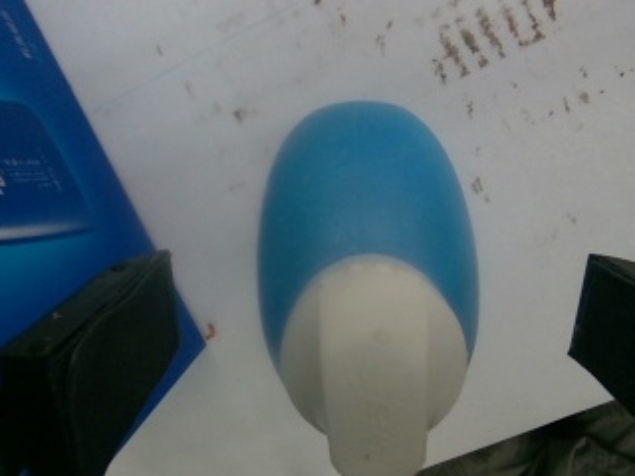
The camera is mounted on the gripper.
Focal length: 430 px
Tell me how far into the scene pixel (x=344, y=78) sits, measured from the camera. roughly 243 millimeters
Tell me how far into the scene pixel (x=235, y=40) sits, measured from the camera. roughly 243 millimeters
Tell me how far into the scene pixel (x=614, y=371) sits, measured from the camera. roughly 84 millimeters
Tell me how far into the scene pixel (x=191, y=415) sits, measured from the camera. roughly 289 millimeters
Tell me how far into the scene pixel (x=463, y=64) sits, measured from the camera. roughly 237 millimeters
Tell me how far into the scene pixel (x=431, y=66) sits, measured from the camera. roughly 238 millimeters
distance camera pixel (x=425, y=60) roughly 238 millimeters
